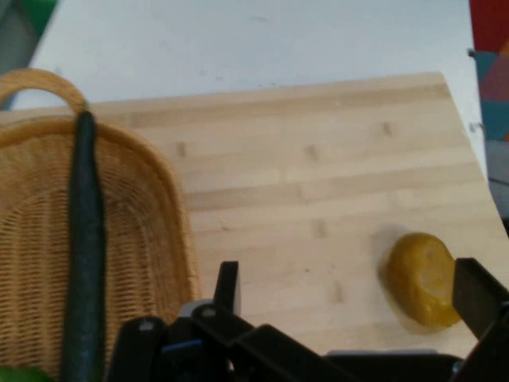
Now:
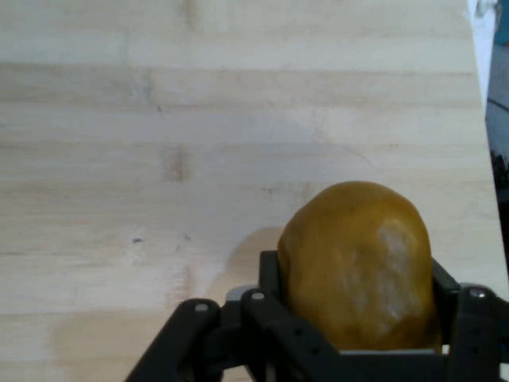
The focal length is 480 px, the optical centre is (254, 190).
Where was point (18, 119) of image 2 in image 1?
[236, 216]
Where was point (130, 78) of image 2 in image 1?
[287, 188]
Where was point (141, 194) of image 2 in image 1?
[304, 246]
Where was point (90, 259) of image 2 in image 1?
[285, 282]
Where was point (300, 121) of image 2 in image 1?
[382, 199]
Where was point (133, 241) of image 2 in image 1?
[305, 271]
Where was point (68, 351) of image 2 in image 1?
[283, 330]
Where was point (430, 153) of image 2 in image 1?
[459, 208]
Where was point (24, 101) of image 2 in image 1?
[237, 206]
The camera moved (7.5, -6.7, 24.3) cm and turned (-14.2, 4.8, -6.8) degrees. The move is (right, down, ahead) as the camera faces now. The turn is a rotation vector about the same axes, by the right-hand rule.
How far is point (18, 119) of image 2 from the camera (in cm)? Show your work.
In image 1: (236, 216)
Lens distortion: small
Without the rotation = (236, 216) rotated by (14.2, -4.8, 6.8) degrees = (199, 91)
Shift in x = 199 - 18 = 181 px
Pixels from centre = 199 - 254 = -55 px
Depth = (focal length · move right - pixels from centre · move ahead) / shift = (480 · 7.5 - (-55) · 24.3) / 181 = (3600 - (-1336.5)) / 181 = 4936.5 / 181 = 27.3 cm
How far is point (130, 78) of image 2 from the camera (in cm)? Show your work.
In image 1: (287, 188)
Lens distortion: small
Without the rotation = (287, 188) rotated by (14.2, -4.8, 6.8) degrees = (254, 68)
Shift in x = 254 - 130 = 124 px
Pixels from centre = 254 - 254 = 0 px
Depth = (focal length · move right - pixels from centre · move ahead) / shift = (480 · 7.5 - 0 · 24.3) / 124 = (3600 - 0) / 124 = 3600 / 124 = 29.0 cm
